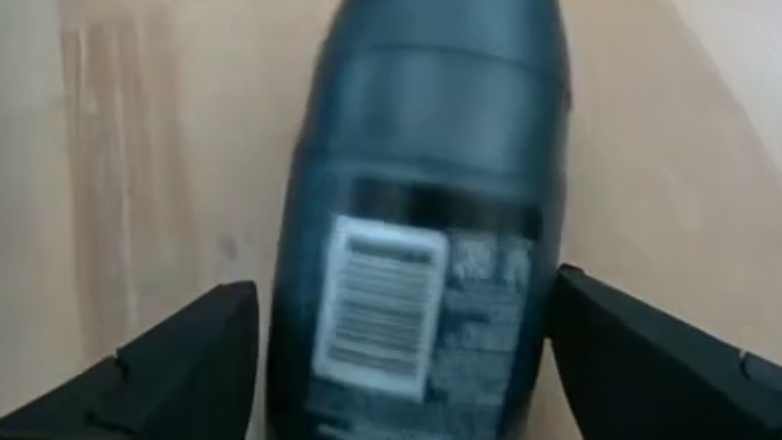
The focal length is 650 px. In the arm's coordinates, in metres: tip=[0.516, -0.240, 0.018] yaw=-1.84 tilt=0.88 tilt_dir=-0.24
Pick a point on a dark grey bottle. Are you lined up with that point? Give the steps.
Dark grey bottle: at (446, 116)
Going straight down, the gripper lands at: (400, 295)
Gap right in the image: about 0.007 m
Gap up in the image: about 0.016 m
Image right, in the arm's axes = (cos(yaw), sin(yaw)) = (cos(-1.84), sin(-1.84)) = (-0.266, -0.964)
Image up, in the arm's axes = (-sin(yaw), cos(yaw)) = (0.964, -0.266)
Move = gap right * image right + gap up * image up = 0.007 * (-0.266, -0.964) + 0.016 * (0.964, -0.266) = (0.014, -0.011) m
New position = tip + move = (0.516, -0.240) + (0.014, -0.011) = (0.530, -0.251) m
Length of the move = sqrt(0.014^2 + (-0.011)^2) = 0.018 m
Lined up (within 0.02 m)? 0.018 < 0.02, so yes
